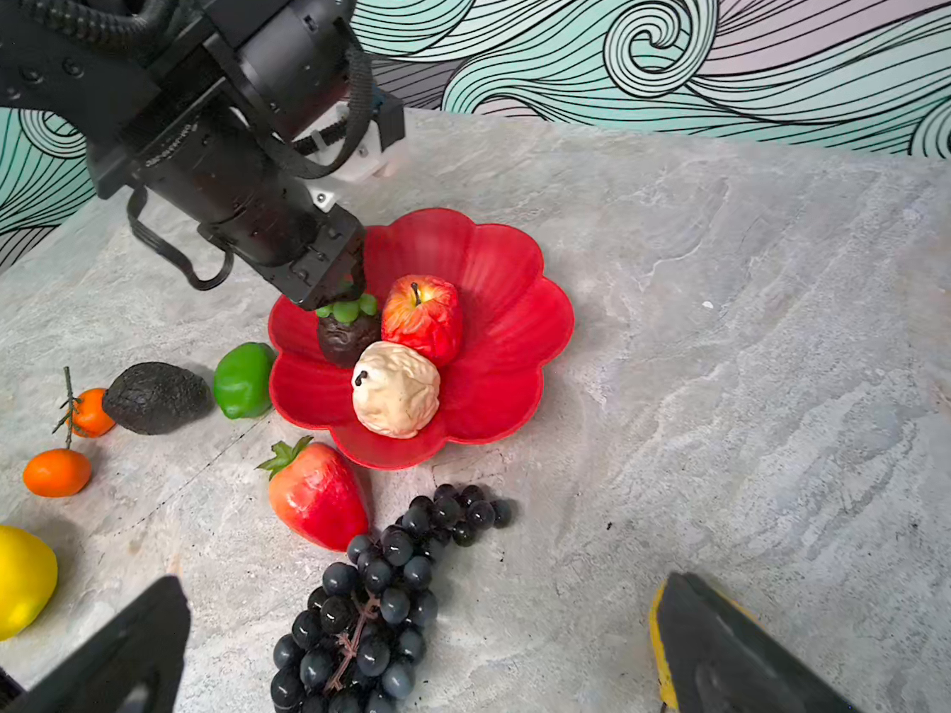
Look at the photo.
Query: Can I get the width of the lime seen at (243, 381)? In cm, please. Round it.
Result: Probably around 5 centimetres.
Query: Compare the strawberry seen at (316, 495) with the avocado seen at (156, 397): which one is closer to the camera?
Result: It looks like the strawberry is nearer.
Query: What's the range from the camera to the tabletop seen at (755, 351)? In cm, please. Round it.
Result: Around 39 centimetres.
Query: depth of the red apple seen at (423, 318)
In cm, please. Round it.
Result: The camera is 37 centimetres from the red apple seen at (423, 318).
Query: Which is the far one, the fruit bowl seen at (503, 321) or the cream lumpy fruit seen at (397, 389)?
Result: The fruit bowl is farther.
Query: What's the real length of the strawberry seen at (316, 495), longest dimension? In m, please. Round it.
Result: 0.08 metres, roughly.
